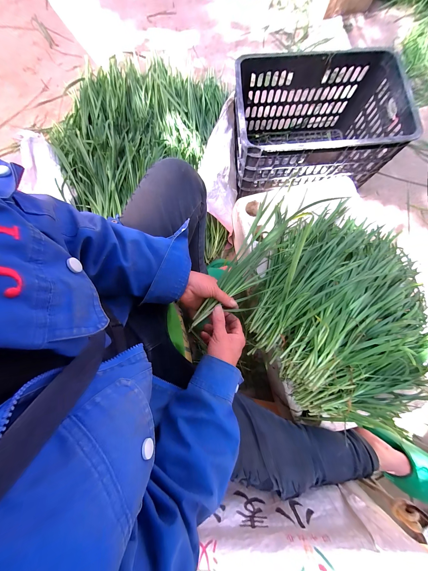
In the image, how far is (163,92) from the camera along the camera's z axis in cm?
65.1

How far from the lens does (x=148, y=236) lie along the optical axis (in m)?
0.351

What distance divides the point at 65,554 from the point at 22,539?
0.98 inches

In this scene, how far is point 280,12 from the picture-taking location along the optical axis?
0.972 metres

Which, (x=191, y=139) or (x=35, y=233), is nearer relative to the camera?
(x=35, y=233)

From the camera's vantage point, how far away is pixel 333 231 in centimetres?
55.7

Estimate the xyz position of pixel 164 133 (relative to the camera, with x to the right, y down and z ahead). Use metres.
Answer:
(-0.169, -0.518, 0.668)

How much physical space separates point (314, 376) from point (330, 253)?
0.306m

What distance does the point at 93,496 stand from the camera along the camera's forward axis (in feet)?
0.428

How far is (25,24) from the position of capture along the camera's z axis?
2.972ft

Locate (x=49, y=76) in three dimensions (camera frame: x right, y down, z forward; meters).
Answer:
(-0.726, -0.916, 0.853)

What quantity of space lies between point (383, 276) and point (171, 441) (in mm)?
553

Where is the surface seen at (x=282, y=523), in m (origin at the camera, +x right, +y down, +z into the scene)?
(0.116, 0.407, 0.345)

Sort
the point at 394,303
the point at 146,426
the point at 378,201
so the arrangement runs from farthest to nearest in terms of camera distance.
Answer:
1. the point at 378,201
2. the point at 394,303
3. the point at 146,426

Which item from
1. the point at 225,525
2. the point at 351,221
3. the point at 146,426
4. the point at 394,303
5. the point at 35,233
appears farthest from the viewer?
the point at 351,221

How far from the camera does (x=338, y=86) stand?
67.9cm

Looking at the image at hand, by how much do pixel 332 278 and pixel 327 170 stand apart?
395mm

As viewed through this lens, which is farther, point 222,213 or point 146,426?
point 222,213

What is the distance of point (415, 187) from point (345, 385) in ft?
2.772

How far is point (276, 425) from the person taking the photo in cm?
39.4

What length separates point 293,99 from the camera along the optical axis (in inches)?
27.79

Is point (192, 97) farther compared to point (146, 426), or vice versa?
point (192, 97)

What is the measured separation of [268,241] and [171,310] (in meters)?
0.289
